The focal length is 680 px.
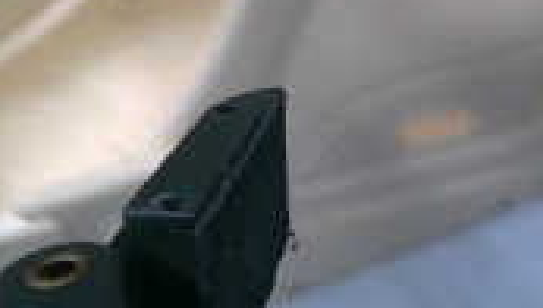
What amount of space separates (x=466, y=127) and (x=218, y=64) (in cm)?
5.9

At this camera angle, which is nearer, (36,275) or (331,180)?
(36,275)

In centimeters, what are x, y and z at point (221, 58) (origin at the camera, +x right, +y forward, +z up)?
(-0.9, 13.6, 1.9)

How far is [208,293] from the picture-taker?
70mm

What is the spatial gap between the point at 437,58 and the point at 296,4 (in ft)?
0.111

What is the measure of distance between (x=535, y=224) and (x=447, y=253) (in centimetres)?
2.4

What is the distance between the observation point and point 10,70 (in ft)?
0.670

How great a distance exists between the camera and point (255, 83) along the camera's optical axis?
0.455ft

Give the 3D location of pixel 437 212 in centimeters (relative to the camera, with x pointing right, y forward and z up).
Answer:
(4.2, 16.9, -1.5)

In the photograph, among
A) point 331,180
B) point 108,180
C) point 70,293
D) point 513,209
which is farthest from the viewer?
point 513,209

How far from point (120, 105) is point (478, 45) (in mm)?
106

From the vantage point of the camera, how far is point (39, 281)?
69 millimetres

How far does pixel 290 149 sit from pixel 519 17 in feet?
0.193

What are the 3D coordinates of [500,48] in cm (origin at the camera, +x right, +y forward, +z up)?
(5.1, 14.6, 2.3)

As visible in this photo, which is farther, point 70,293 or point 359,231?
point 359,231

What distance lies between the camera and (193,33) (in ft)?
0.664

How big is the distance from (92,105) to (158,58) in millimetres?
23

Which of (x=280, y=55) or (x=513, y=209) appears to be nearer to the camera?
(x=280, y=55)

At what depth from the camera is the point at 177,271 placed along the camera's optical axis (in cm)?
7.0

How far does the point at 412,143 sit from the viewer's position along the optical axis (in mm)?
154

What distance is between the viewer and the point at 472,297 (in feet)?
0.556

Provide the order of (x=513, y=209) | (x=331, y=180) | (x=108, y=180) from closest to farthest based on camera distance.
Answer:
(x=108, y=180) → (x=331, y=180) → (x=513, y=209)

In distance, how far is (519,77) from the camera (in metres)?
0.150
